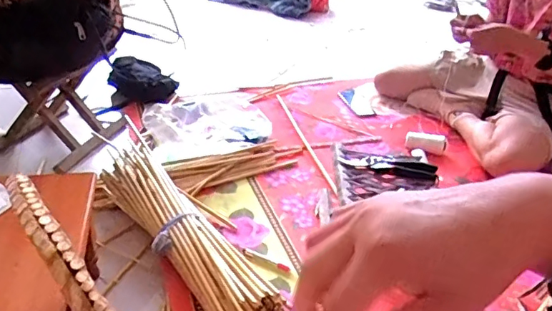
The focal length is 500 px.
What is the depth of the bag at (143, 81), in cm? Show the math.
Edges: (107, 82), (178, 82)
Real size: about 23.5 cm
Size in pixels = 178 - 107 = 71 px
Depth = focal length * real size / size in pixels = 500 * 23.5 / 71 = 165.5 cm
